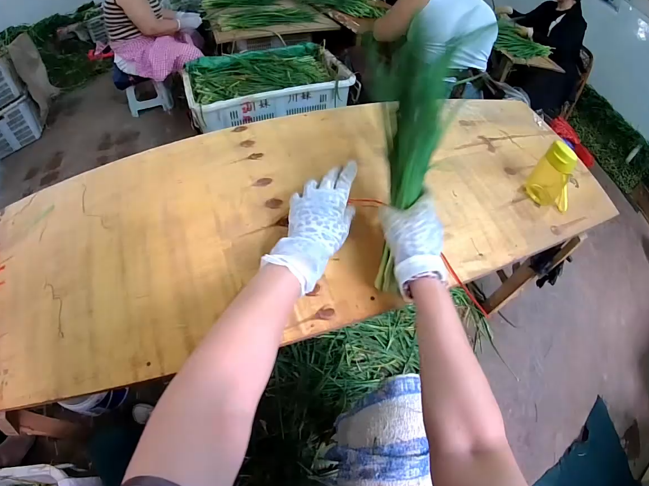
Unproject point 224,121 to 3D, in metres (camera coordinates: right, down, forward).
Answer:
(-0.382, -0.490, 1.264)

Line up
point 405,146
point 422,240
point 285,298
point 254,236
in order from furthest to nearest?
1. point 254,236
2. point 405,146
3. point 422,240
4. point 285,298

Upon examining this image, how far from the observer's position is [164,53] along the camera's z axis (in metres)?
1.45

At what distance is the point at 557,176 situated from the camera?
60.5cm

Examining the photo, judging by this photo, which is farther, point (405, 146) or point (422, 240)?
point (405, 146)

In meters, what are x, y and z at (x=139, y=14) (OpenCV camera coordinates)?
(-0.861, -1.189, 1.262)

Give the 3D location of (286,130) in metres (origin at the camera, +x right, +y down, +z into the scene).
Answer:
(-0.072, -0.229, 0.667)

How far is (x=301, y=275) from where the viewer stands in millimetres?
375

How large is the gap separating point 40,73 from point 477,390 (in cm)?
315.0

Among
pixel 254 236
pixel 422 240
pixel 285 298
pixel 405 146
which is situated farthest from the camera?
pixel 254 236

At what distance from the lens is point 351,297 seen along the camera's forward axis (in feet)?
1.50

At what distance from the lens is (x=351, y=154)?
2.061 feet

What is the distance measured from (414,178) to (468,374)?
256mm

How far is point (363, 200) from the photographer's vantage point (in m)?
0.56

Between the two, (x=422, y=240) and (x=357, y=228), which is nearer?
(x=422, y=240)

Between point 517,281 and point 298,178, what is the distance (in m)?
0.81

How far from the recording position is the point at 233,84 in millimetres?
1406

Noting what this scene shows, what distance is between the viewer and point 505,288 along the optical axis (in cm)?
101.8

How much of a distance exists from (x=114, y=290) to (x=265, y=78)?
129.3 centimetres

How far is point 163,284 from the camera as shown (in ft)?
1.46

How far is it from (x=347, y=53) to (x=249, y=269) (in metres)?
1.39

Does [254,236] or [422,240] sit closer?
[422,240]

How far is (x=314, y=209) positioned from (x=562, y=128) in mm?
2013
